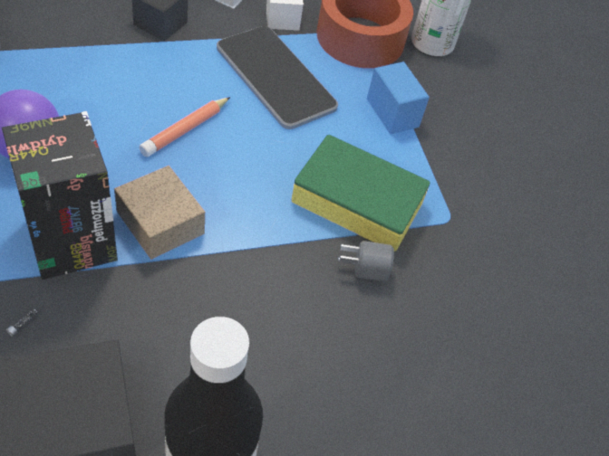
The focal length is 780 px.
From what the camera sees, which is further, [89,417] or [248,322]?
[248,322]

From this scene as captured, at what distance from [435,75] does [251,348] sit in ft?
1.373

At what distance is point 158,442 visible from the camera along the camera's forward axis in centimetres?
60.8

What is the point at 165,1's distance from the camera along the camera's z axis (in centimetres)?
85.7

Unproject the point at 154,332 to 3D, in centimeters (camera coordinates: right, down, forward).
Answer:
(-12.6, 8.8, 66.4)

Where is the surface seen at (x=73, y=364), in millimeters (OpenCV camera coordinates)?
(-175, 103, 600)

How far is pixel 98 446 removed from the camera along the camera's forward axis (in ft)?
1.851

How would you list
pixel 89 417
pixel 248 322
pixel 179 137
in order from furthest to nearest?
pixel 179 137
pixel 248 322
pixel 89 417

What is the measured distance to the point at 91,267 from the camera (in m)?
0.693

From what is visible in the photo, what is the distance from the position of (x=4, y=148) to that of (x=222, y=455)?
0.394 metres

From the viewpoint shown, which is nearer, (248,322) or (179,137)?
(248,322)

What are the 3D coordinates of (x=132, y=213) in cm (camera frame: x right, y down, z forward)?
(-15.0, -1.3, 69.0)

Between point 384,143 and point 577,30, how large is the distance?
35.3 cm

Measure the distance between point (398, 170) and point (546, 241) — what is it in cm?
16.7

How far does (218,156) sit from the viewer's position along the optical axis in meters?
0.788

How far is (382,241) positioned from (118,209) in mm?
247

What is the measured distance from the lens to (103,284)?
68.6cm

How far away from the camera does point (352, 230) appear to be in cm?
74.9

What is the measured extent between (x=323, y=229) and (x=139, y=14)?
0.335 m

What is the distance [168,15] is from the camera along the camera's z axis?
33.84 inches

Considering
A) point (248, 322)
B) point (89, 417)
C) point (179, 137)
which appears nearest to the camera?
point (89, 417)

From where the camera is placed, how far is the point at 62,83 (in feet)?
2.695
